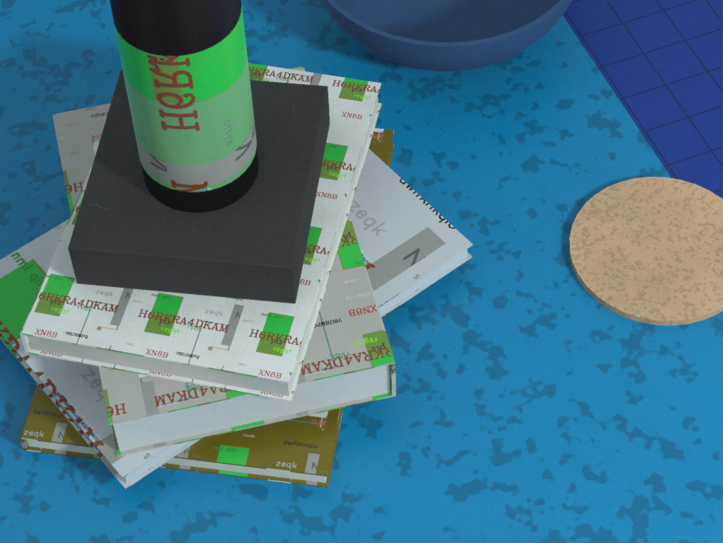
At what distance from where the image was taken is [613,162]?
94.0 centimetres

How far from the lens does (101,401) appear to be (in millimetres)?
828

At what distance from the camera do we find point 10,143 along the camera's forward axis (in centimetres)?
96.0

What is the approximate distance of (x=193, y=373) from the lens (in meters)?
0.796

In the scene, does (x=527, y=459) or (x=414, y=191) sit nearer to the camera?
(x=527, y=459)

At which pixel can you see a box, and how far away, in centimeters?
[213, 242], 79.2 centimeters

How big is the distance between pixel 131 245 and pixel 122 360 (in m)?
0.054

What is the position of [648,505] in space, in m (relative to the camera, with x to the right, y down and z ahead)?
(0.134, 0.109, 0.813)

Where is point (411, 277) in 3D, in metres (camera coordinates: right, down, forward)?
(0.025, 0.003, 0.869)

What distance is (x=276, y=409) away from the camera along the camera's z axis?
0.814 meters

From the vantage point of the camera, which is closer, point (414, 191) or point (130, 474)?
point (130, 474)

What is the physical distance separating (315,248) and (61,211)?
0.573ft

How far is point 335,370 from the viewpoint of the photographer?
2.630 ft

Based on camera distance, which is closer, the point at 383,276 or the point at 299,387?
the point at 299,387

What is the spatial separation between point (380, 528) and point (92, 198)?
0.203 m

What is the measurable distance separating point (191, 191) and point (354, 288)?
3.73 inches

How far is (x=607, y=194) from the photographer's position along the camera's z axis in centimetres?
92.1

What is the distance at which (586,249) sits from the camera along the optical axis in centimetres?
90.0
